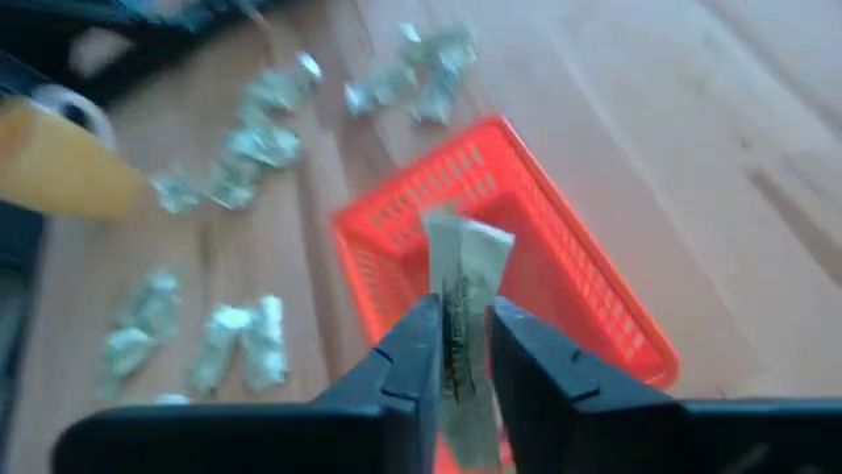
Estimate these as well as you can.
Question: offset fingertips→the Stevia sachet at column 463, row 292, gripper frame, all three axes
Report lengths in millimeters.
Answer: 2mm left, 6mm up and 2mm back, relative to the hand.

